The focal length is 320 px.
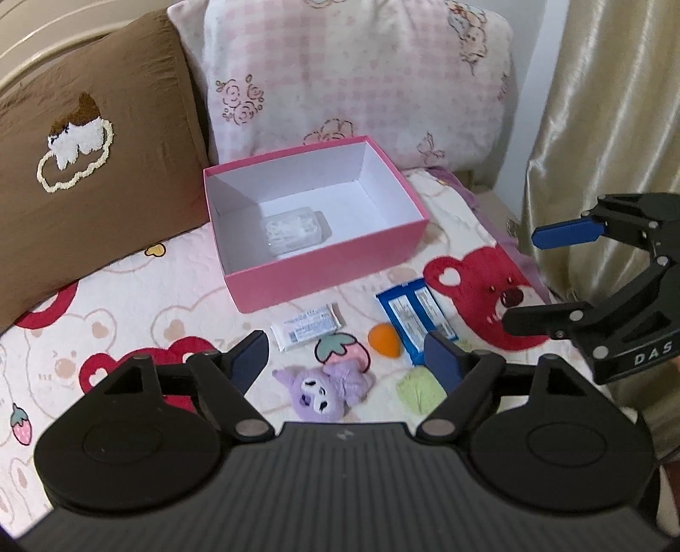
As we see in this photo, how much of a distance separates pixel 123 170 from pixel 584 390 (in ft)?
1.666

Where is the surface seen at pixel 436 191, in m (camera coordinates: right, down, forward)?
(0.184, -0.141, 0.601)

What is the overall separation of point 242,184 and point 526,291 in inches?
20.51

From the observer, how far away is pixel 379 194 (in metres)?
0.548

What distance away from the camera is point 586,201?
641 mm

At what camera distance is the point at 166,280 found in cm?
44.5

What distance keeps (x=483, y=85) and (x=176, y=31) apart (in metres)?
0.563

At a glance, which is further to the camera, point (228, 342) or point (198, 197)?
point (198, 197)

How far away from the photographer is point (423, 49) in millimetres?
436

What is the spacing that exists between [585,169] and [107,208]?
99.0cm

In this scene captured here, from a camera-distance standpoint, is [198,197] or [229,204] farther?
[229,204]

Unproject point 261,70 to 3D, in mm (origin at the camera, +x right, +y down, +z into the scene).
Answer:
(-115, -271, 378)

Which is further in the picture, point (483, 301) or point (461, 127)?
point (461, 127)

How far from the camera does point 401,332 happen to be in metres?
0.439

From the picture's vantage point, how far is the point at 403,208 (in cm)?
48.8

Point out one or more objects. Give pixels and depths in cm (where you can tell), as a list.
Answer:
- bed (127, 297): 41.9 cm
- pink box (332, 271): 43.3 cm
- clear plastic case (293, 231)

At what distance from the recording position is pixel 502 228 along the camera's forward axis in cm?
91.2

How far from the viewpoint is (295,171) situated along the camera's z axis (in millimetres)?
524
